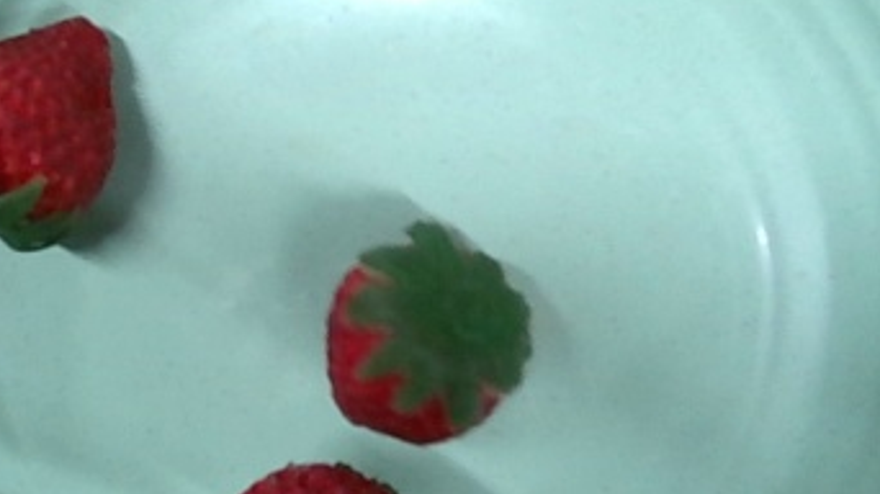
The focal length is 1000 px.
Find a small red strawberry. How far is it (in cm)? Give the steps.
Pixel: (430, 325)
Edges: (349, 419), (492, 261)
Apparent size = √((492 - 349)² + (419 - 261)²) = 213 px
Actual size ≈ 3.2 cm
Distance = focal length · actual size / apparent size = 1000 · 3.2 / 213 = 15.0 cm
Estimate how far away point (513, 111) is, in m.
0.16
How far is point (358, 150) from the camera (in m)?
0.16
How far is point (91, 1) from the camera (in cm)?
16.0
